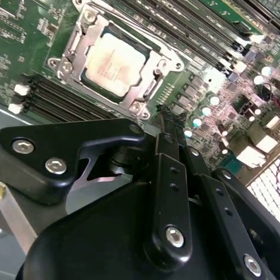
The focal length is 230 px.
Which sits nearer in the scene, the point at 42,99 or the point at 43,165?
the point at 43,165

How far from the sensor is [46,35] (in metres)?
0.193

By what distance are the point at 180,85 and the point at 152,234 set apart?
0.169m

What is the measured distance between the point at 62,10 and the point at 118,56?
0.055 meters

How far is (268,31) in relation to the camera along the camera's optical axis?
0.181m

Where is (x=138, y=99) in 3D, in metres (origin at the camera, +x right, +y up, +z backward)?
(-0.001, 0.037, -0.214)

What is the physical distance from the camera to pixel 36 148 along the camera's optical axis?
75mm

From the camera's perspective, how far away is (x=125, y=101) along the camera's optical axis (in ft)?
0.694

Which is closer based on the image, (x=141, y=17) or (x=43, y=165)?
(x=43, y=165)

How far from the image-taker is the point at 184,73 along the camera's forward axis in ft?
0.669

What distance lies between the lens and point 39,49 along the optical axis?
19.9cm

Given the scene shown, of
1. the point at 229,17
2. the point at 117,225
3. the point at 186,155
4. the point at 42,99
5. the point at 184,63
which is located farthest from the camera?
the point at 42,99

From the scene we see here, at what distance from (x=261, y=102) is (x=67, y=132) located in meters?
0.191

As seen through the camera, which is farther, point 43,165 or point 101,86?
point 101,86

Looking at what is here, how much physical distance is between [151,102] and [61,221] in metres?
0.170

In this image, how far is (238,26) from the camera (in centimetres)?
17.1

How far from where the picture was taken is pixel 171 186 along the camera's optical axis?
8.3 cm

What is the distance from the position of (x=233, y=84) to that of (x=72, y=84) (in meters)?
0.146

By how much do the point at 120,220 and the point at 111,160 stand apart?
0.043 m

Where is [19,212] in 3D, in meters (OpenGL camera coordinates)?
(-0.035, -0.021, -0.068)

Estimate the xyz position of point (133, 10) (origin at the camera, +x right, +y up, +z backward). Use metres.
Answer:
(-0.005, 0.101, -0.179)

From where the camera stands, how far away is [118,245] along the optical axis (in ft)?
0.201

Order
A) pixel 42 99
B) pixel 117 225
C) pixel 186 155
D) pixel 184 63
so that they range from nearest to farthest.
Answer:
pixel 117 225
pixel 186 155
pixel 184 63
pixel 42 99
